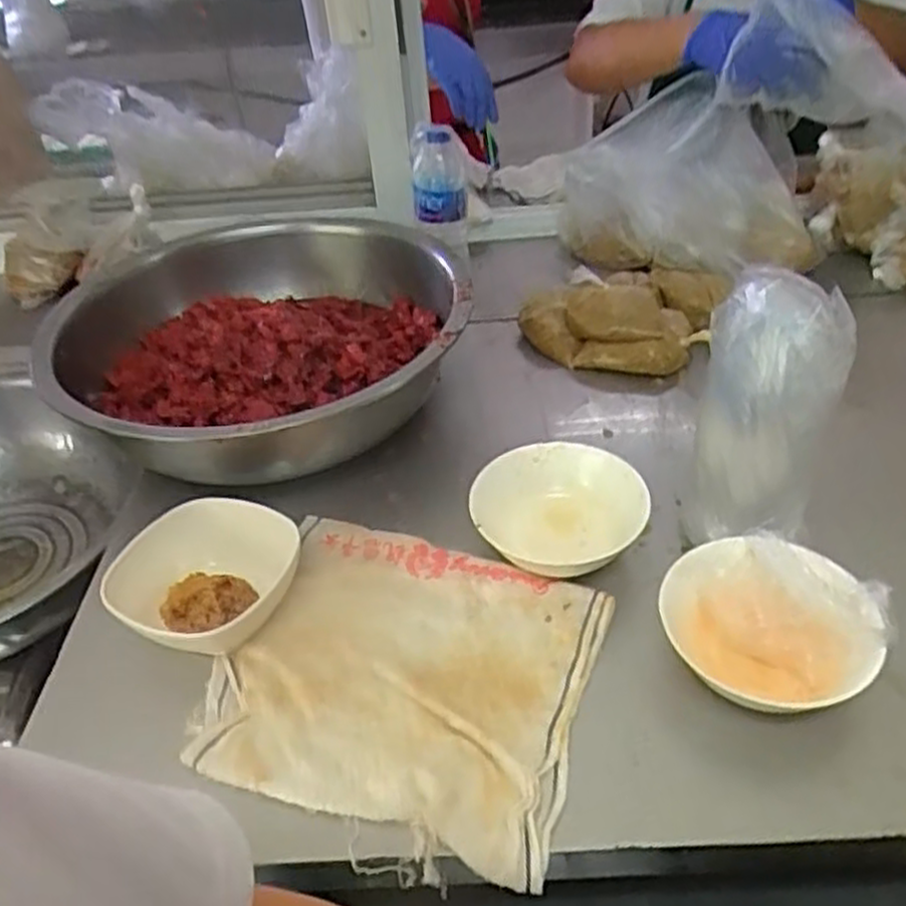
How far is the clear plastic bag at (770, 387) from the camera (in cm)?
57.7
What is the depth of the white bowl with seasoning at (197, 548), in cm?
62.6
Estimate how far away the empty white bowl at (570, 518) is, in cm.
66.6
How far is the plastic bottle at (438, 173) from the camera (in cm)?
90.2
